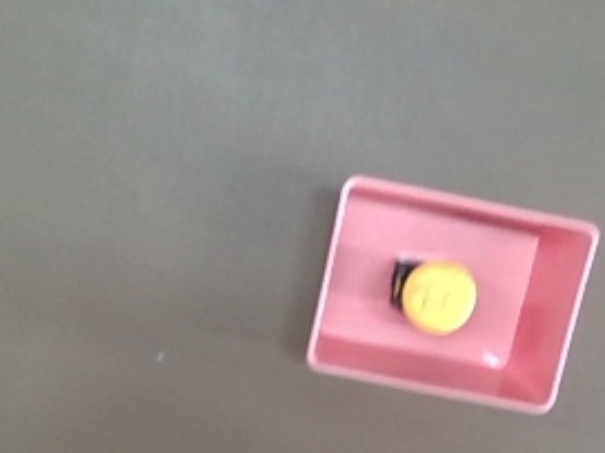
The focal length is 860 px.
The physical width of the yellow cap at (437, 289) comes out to 40 millimeters.
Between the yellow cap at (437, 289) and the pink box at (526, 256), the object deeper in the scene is the pink box.
